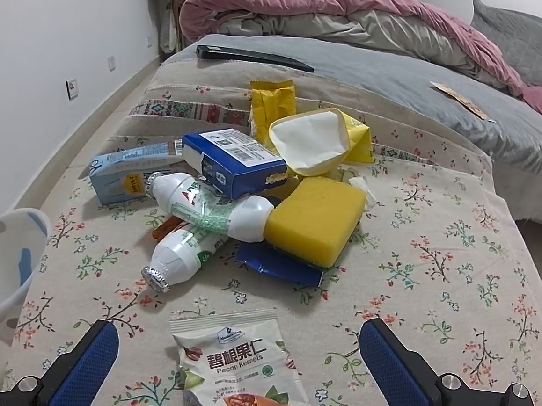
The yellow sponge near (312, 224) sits 8.3 inches from the camera.
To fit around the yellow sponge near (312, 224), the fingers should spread 2.3 inches.
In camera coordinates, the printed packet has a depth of 7.1 inches.
